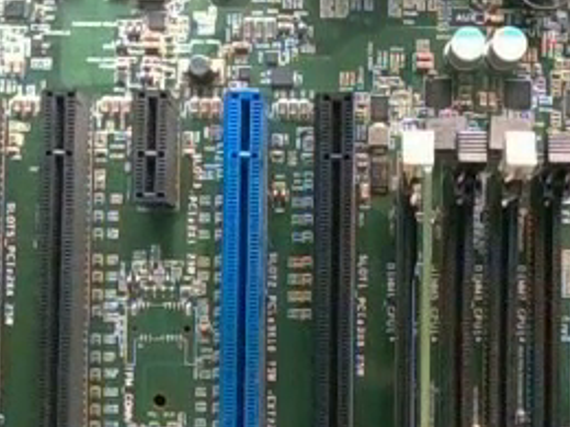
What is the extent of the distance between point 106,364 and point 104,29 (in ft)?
0.262

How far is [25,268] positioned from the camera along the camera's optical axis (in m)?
0.210

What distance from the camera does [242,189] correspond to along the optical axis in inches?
7.87

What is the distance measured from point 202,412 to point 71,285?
0.042 metres

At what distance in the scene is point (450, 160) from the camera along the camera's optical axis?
19.8 cm

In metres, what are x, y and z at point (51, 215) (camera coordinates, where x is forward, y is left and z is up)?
(0.205, 0.053, -0.001)

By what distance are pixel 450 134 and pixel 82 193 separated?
0.284 ft

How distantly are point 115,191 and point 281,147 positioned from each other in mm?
41

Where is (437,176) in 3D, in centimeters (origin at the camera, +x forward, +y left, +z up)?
(20.1, -3.6, 0.9)

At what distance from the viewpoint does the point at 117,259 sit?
209 millimetres

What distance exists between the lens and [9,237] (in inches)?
8.32

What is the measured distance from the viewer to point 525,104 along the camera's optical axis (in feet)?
0.675

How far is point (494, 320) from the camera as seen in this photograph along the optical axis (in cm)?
19.8

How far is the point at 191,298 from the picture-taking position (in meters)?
0.206

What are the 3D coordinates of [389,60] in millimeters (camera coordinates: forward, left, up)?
(210, -25, 37)

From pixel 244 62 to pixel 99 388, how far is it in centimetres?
8.5

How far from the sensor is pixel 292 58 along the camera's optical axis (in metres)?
0.212

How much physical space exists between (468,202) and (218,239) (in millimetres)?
59
